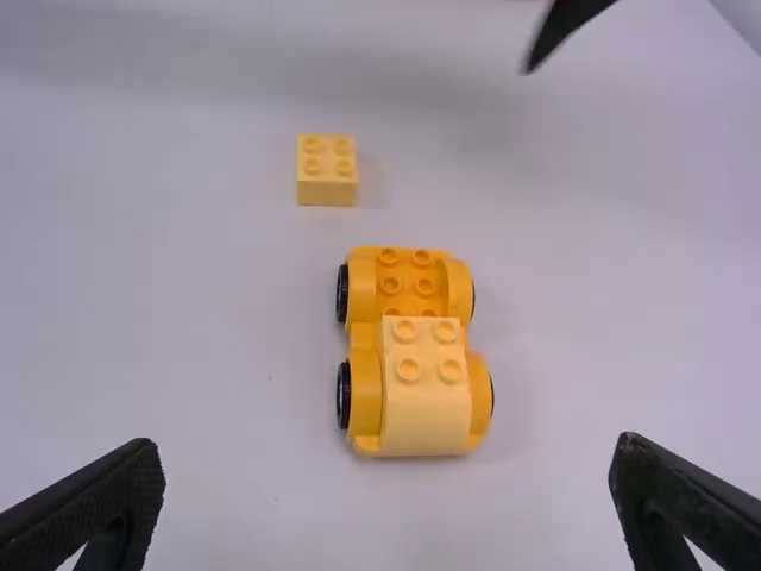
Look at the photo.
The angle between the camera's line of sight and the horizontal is 56 degrees.
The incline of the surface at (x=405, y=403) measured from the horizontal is 28 degrees.
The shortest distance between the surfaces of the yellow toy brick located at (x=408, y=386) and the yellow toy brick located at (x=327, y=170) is 8 centimetres.
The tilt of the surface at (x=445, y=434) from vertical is 33 degrees.
